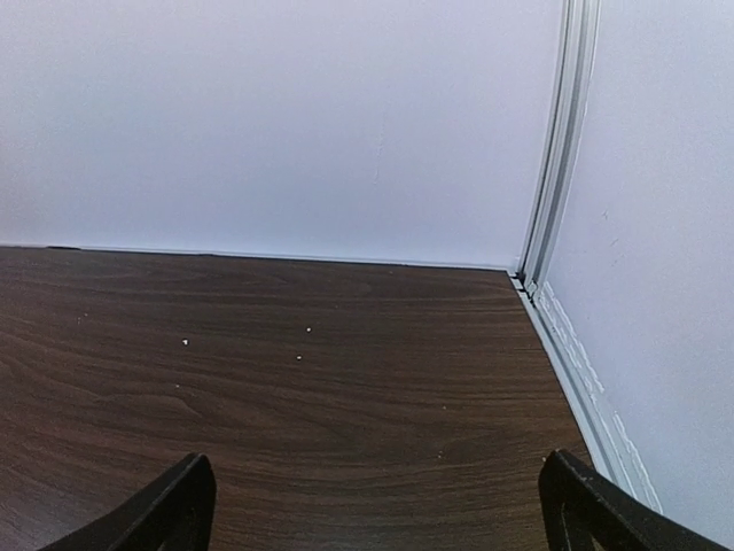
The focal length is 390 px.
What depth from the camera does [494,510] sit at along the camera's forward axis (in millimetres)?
201

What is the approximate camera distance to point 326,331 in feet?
1.143

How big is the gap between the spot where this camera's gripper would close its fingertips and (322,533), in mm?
137

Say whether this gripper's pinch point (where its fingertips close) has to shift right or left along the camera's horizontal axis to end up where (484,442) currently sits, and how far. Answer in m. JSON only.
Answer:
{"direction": "right", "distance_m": 0.077}

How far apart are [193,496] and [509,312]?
36.1 centimetres

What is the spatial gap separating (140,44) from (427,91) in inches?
13.86

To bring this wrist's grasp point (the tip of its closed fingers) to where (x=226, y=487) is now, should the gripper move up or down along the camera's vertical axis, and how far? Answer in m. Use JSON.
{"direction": "down", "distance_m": 0.079}

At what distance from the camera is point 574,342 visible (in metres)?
0.354

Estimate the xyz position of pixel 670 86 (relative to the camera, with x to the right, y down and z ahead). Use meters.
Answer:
(0.238, -0.149, 0.223)

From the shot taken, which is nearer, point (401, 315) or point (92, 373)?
point (92, 373)

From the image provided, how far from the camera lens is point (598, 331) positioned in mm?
333

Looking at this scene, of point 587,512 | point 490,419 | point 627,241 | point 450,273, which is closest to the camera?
point 587,512

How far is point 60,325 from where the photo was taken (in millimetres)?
315

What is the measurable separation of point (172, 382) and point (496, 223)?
1.288 feet

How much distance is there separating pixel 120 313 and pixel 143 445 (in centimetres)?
17.7

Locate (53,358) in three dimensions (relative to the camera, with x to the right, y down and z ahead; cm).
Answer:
(-30.0, 8.0, 27.4)

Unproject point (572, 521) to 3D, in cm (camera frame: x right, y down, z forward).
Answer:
(5.0, 6.2, 7.5)

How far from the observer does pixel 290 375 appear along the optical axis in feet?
0.973

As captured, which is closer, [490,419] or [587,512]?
[587,512]

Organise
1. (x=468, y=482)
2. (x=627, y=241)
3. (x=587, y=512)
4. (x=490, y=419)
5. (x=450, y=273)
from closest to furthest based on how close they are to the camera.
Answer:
(x=587, y=512) < (x=468, y=482) < (x=490, y=419) < (x=627, y=241) < (x=450, y=273)

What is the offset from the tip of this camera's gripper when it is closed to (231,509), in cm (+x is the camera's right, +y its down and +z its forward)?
(-8.6, 8.6, 10.1)

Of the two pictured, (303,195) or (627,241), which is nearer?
(627,241)

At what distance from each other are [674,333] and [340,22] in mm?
426

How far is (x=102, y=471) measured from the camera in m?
0.195

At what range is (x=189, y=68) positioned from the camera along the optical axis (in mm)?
377

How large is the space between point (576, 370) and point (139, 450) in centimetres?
36.4

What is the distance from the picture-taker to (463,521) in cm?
19.6
